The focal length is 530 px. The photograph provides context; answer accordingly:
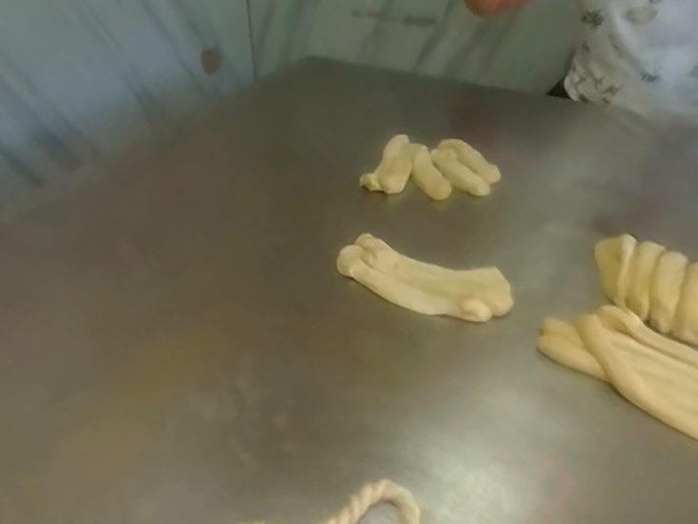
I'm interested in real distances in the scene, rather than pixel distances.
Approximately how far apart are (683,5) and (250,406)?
1.086 metres

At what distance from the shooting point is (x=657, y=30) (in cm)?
106.6

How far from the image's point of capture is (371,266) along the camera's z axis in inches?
25.64

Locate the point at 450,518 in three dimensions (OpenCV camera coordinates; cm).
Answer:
(8.0, 20.3, 42.7)

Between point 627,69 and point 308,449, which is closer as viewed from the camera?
point 308,449

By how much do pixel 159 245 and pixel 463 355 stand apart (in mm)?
527

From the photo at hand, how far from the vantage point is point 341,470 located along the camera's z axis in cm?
46.8

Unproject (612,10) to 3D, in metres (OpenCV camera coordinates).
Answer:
(0.527, -0.503, 1.100)

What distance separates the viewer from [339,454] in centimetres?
48.0

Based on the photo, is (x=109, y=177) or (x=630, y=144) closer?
(x=109, y=177)

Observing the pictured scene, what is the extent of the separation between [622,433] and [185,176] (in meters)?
0.647

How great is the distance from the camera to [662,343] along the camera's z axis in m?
0.559

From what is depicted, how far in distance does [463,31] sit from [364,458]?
136.6 centimetres

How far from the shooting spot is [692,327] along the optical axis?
0.585m

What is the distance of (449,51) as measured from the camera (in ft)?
5.112

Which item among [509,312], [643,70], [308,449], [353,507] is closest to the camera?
[353,507]

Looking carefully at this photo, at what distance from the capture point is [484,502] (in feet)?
1.431

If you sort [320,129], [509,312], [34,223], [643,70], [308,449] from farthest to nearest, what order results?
[643,70] > [320,129] > [34,223] > [509,312] > [308,449]

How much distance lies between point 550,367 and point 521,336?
0.046 metres

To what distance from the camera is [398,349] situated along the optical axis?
571mm

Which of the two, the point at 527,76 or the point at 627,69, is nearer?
the point at 627,69

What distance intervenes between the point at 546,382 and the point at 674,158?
875mm

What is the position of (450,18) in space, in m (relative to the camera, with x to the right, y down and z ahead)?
(0.280, -0.674, 1.494)
